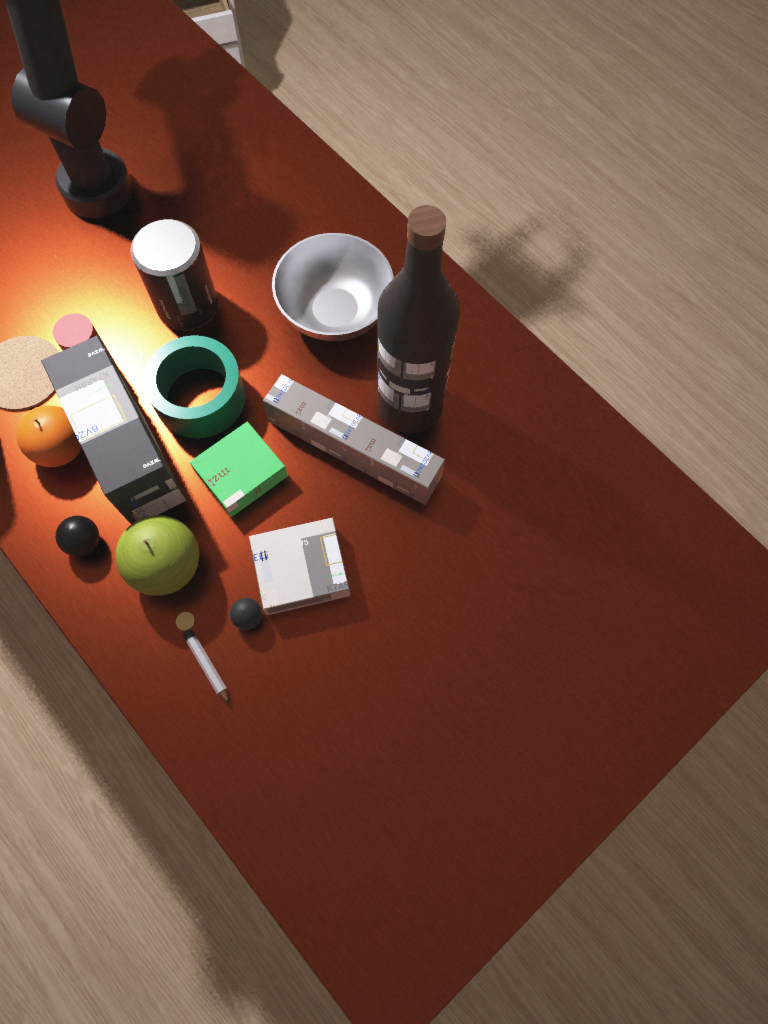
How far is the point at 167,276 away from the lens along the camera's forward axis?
80.8 cm

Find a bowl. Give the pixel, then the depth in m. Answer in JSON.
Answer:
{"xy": [331, 285], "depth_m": 0.926}

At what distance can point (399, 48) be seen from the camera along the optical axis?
7.003ft

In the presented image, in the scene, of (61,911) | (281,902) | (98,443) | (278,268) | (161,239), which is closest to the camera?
(281,902)

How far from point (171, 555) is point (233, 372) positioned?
8.66 inches

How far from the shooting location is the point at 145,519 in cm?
75.9

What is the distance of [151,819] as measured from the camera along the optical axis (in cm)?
144.8

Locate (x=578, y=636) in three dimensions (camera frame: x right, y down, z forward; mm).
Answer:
(201, 129, 789)

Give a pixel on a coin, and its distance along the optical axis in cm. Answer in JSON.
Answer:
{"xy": [185, 621], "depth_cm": 78.7}

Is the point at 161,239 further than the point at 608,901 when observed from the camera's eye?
No

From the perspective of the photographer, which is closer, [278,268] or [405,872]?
[405,872]

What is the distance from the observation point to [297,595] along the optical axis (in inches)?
30.30

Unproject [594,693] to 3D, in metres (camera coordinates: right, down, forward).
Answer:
(0.212, 0.183, 0.769)

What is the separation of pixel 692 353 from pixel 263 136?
120.4 cm

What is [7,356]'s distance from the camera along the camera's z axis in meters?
0.888

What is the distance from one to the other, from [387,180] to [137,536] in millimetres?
1536

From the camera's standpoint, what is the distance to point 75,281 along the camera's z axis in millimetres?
929

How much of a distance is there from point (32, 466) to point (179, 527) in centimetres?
21.5

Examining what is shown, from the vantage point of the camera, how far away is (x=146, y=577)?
0.739 metres
